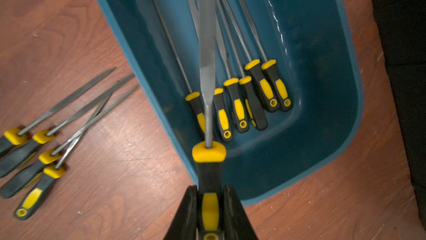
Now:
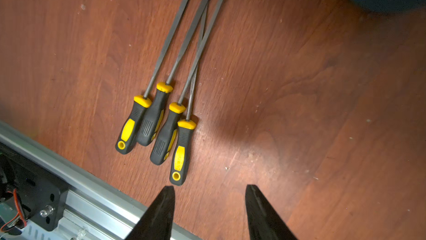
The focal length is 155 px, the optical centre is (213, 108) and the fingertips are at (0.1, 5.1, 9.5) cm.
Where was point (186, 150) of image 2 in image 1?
[43, 192]
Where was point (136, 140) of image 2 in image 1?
out of view
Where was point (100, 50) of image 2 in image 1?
out of view
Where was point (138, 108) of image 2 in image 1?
[5, 143]
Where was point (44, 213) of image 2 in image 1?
out of view
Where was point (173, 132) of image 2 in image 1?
[34, 176]
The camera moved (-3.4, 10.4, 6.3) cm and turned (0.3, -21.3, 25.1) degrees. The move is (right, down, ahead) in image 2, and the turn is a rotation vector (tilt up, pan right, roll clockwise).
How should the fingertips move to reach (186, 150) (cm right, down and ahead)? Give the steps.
Same point in image 1: (43, 192)
Lens distortion: small
With the camera's turn undone = (43, 192) rotated by (-0.3, 21.3, -25.1) degrees = (171, 214)
Disparity in y = 214 − 150 = 64 px
Pixels from centre = 214 − 108 = 106 px
Depth = (focal length × move down − pixels from centre × move ahead) / disparity = (155 × 10.4 − 106 × 6.3) / 64 = (1612 − 667.8) / 64 = 944.2 / 64 = 14.8 cm
Right of the camera ≈ -2.6 cm
Down from the camera ≈ 3.7 cm
From the fingertips = (right, down, depth) − fingertips = (-2.6, 3.7, 14.8) − (0.1, 5.1, 9.5) = (-2.7, -1.4, 5.3) cm
Would the fingertips close on that exact spot? no
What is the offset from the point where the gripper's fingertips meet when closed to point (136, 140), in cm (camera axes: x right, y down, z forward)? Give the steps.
Same point in image 1: out of view, so can't triangulate
Depth by eye ≈ 15.1 cm
Right of the camera ≈ -7.5 cm
Down from the camera ≈ 2.9 cm
From the fingertips = (right, down, depth) − fingertips = (-7.5, 2.9, 15.1) − (0.1, 5.1, 9.5) = (-7.6, -2.2, 5.6) cm
Would the fingertips close on that exact spot? no
